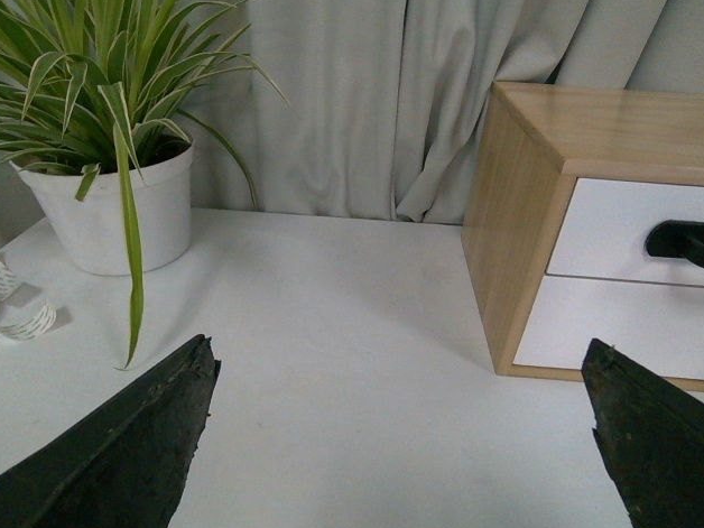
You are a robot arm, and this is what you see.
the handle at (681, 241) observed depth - 12 in
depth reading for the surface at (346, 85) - 22 in
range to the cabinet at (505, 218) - 17 in
